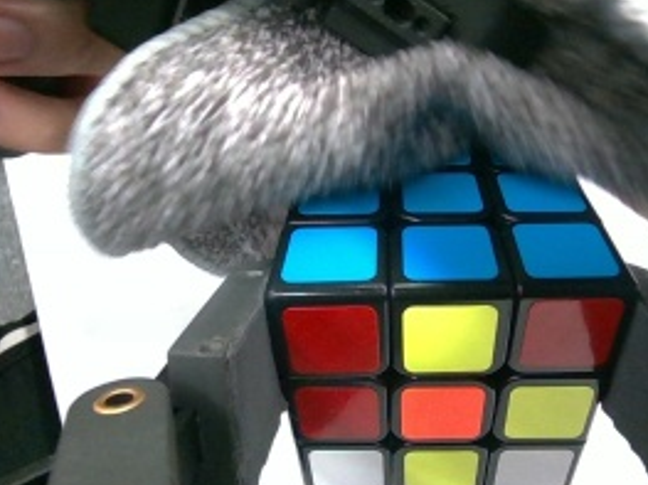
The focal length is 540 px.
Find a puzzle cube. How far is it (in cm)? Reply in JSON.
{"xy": [452, 289], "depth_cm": 7.6}
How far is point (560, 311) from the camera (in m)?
0.078
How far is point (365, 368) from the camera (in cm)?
8.3
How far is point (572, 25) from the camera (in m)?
0.098
